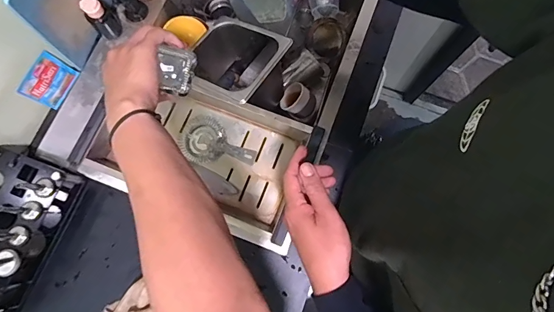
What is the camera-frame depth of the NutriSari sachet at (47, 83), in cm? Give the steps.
Edges: (60, 59), (34, 101)
Actual span across the view ≈ 8.3 cm
Span in the image = √((60 - 34)² + (101 - 59)²) = 49 px
Focal length ≈ 370 px
Distance from the camera = focal length × actual span / span in the image = 370 × 8.3 / 49 = 62.7 cm
